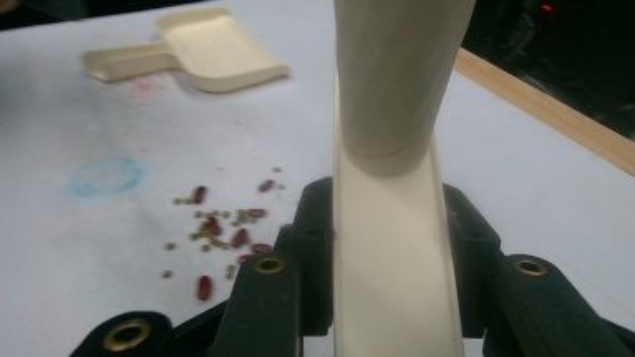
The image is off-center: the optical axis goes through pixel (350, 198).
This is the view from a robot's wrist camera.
Question: Report the vector from the camera to the cream dustpan as three numbers in inches, with axes x forward, y left, z up.
Answer: (16.8, 6.7, 7.1)

Question: I need the 3D location of the handle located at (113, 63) in the camera's coordinate frame (x forward, y left, z up). What is it in inches?
Answer: (14.0, 9.3, 5.3)

